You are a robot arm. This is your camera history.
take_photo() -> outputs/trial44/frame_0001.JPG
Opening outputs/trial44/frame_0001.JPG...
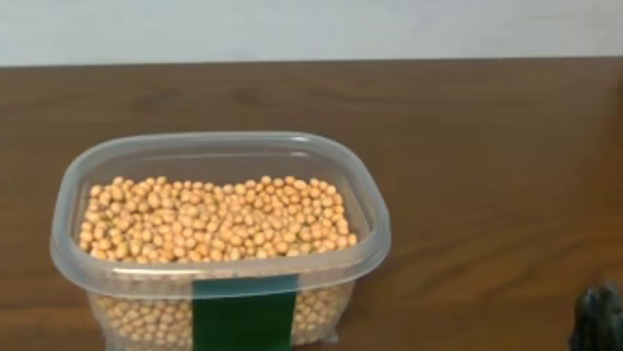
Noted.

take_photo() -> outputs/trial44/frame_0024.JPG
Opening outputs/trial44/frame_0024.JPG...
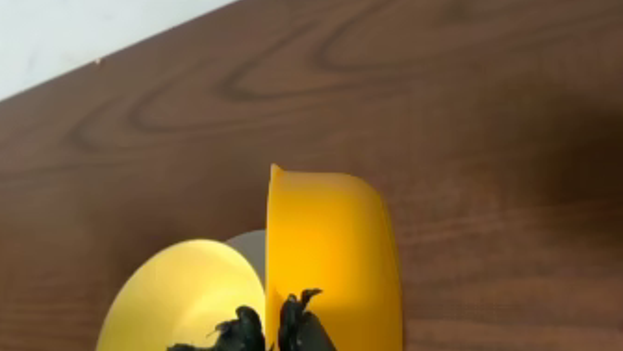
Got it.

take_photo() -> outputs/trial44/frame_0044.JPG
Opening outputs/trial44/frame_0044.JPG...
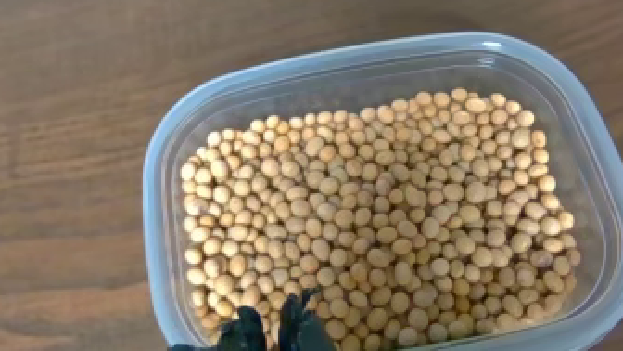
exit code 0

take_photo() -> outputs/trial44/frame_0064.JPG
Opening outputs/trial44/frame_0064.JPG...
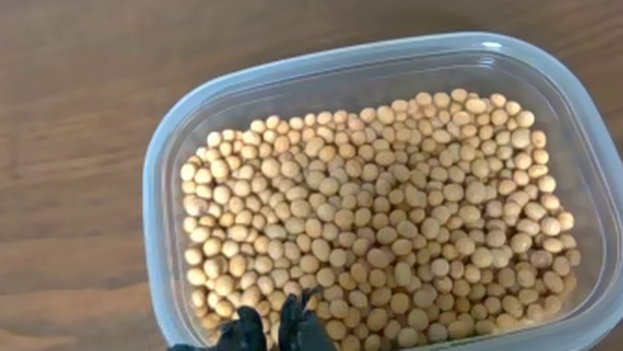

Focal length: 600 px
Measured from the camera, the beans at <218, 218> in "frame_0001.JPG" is 0.31m away.
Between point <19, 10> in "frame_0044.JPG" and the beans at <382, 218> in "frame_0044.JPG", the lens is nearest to the beans at <382, 218> in "frame_0044.JPG".
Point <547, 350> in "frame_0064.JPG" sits 0.19m from the camera.
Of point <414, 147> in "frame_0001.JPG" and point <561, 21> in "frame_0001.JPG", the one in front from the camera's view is point <414, 147> in "frame_0001.JPG".
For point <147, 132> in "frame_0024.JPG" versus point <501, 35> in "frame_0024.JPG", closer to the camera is point <501, 35> in "frame_0024.JPG".
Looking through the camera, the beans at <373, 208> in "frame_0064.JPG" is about 0.22m away.
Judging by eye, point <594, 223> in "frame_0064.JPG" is 0.21m from the camera.
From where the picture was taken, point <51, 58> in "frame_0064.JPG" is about 0.31m away.
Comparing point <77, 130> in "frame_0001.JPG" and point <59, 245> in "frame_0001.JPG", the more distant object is point <77, 130> in "frame_0001.JPG".
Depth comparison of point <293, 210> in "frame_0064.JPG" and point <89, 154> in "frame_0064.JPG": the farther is point <89, 154> in "frame_0064.JPG".
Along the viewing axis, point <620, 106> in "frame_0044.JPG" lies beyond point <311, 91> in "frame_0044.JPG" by 0.07m.
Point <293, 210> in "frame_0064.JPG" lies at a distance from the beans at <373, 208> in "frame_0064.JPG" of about 0.03m.
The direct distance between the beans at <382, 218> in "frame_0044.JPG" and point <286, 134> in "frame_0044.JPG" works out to 0.05m.
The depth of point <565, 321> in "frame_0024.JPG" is 0.30m.
